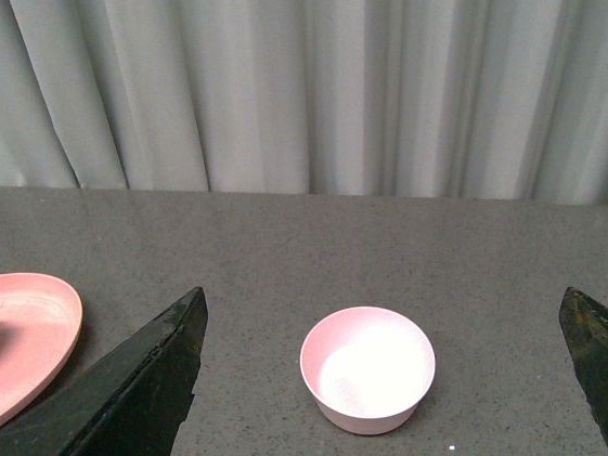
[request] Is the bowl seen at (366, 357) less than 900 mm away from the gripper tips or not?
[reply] Yes
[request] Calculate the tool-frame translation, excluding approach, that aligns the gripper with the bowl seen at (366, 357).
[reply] 19 mm to the right; 287 mm down
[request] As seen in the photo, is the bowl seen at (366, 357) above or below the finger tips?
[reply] Below
